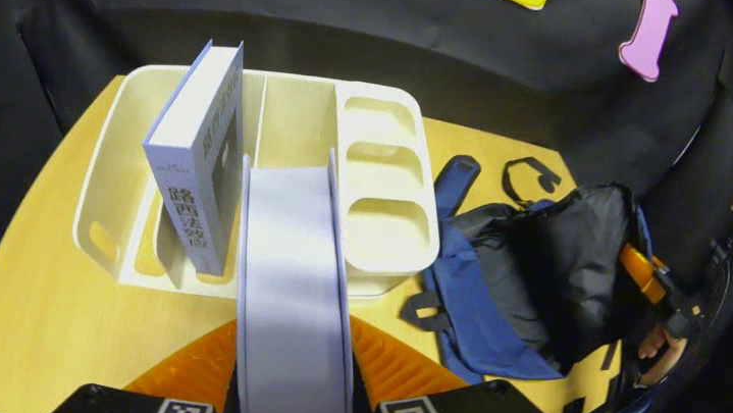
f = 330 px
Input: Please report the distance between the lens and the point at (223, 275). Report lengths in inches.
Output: Roughly 13.5 in
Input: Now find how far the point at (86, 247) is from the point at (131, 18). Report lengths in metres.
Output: Roughly 0.492 m
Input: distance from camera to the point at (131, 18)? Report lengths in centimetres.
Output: Roughly 37.2 cm
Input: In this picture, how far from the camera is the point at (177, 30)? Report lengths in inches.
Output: Roughly 16.6 in
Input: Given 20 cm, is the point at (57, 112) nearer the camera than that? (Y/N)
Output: N
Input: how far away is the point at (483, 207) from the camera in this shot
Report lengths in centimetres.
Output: Roughly 48.0 cm
